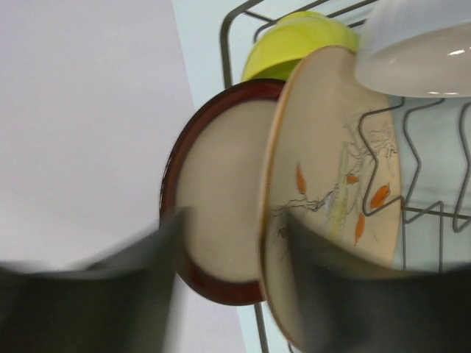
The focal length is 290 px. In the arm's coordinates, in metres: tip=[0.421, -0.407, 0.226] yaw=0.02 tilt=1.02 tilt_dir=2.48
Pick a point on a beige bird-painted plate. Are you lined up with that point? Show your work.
Beige bird-painted plate: pixel (329, 150)
Spot straight below the gripper: (386, 155)
Gap right in the image ≈ 0.006 m (as if seen from straight overhead; perspective puts the point's pixel left of the landing spot)
Gap up in the image ≈ 0.021 m
Image right, in the arm's axes = (cos(yaw), sin(yaw)) = (cos(0.02), sin(0.02)) = (1.000, 0.020)
Image up, in the arm's axes = (-sin(yaw), cos(yaw)) = (-0.020, 1.000)
Move = gap right × image right + gap up × image up = 0.006 × (1.000, 0.020) + 0.021 × (-0.020, 1.000) = (0.006, 0.021) m
Target = tip + move = (0.421, -0.407) + (0.006, 0.021) = (0.427, -0.386) m
Length of the move = √(0.006² + 0.021²) = 0.022 m
Lined up (within 0.02 m)? 0.022 ≥ 0.02, so no
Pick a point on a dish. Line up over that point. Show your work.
Dish: pixel (303, 32)
Spot straight below the gripper: (386, 155)
Gap right in the image ≈ -0.040 m
Gap up in the image ≈ 0.095 m
Image right, in the arm's axes = (cos(yaw), sin(yaw)) = (cos(0.02), sin(0.02)) = (1.000, 0.020)
Image up, in the arm's axes = (-sin(yaw), cos(yaw)) = (-0.020, 1.000)
Move = gap right × image right + gap up × image up = -0.040 × (1.000, 0.020) + 0.095 × (-0.020, 1.000) = (-0.042, 0.094) m
Target = tip + move = (0.421, -0.407) + (-0.042, 0.094) = (0.379, -0.313) m
Length of the move = √((-0.042)² + 0.094²) = 0.103 m
Lined up before the move (within 0.02 m)? 0.103 ≥ 0.02, so no
